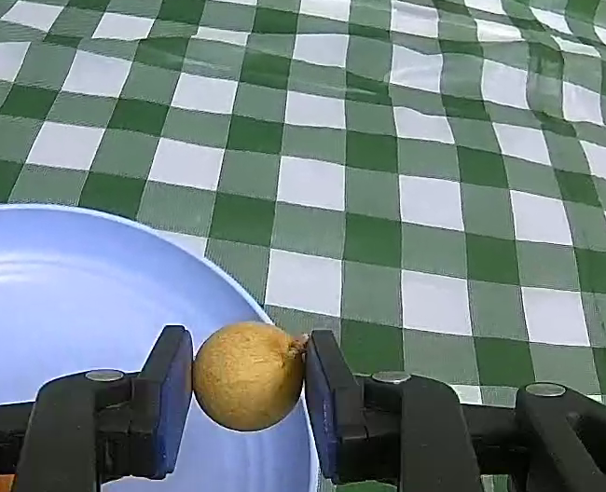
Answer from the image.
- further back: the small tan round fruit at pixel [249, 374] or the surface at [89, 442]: The small tan round fruit at pixel [249, 374]
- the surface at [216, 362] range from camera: 5.4in
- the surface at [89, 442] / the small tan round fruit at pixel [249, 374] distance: 2.3in
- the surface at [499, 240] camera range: 13.5in
